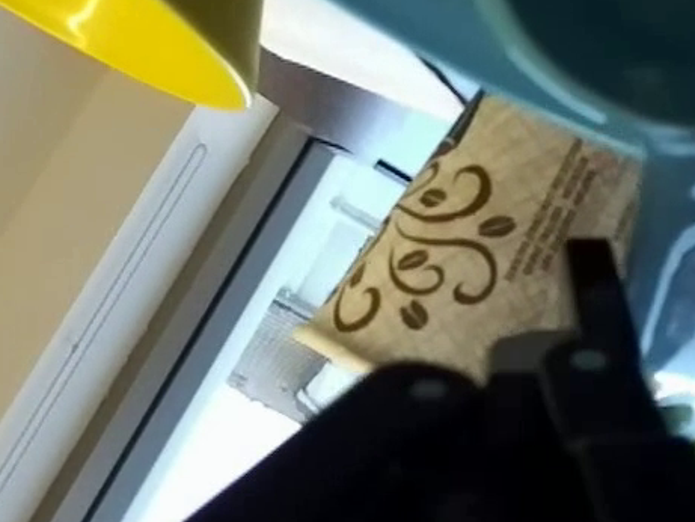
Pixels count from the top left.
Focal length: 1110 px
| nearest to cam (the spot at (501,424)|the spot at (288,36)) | the spot at (501,424) |
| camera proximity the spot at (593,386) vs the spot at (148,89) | the spot at (593,386) |
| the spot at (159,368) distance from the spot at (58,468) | 0.2 m |
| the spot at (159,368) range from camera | 1.7 m |
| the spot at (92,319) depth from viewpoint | 1.6 m |
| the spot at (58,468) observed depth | 1.7 m |
